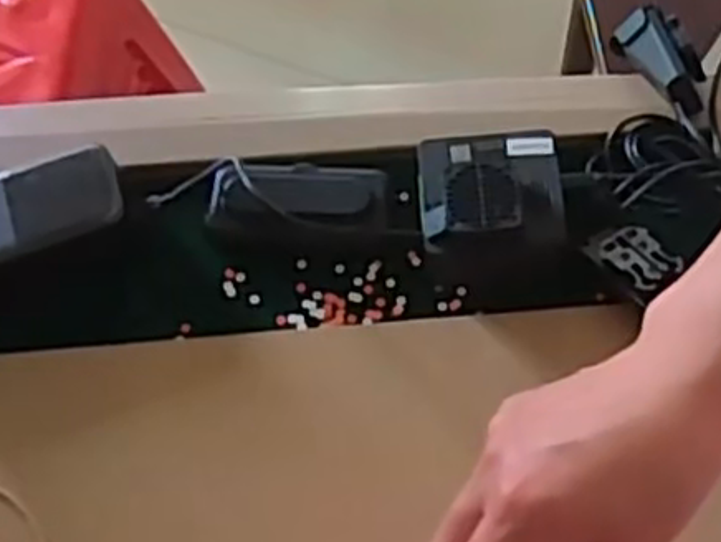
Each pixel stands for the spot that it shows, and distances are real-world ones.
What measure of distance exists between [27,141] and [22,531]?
230mm

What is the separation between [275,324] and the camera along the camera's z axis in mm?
620

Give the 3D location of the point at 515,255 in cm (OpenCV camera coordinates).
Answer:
(8.7, -0.9, 61.1)

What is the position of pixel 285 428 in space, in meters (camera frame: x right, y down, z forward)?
(-0.037, 0.079, 0.567)

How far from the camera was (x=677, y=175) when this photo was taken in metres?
0.598

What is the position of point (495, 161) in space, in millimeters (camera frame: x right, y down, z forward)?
(73, -59, 587)

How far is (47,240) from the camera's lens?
60.2 centimetres

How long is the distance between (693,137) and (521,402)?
281 mm

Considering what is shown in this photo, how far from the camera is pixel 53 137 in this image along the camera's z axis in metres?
0.676

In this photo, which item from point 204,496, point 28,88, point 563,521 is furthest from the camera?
point 28,88

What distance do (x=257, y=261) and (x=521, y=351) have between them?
0.161m

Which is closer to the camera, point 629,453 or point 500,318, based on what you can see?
point 629,453

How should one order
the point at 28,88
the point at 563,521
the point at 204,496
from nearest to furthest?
the point at 563,521 < the point at 204,496 < the point at 28,88

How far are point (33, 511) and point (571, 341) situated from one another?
28.6 cm

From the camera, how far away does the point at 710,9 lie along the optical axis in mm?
1106

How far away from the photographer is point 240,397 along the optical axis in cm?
57.6

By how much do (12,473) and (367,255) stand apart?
0.214 m

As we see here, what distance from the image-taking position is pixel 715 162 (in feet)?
1.946

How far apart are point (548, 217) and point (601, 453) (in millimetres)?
225

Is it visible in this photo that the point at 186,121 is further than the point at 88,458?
Yes

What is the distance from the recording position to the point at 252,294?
24.69 inches

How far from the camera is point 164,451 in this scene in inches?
22.75

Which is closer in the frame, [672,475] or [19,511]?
[672,475]
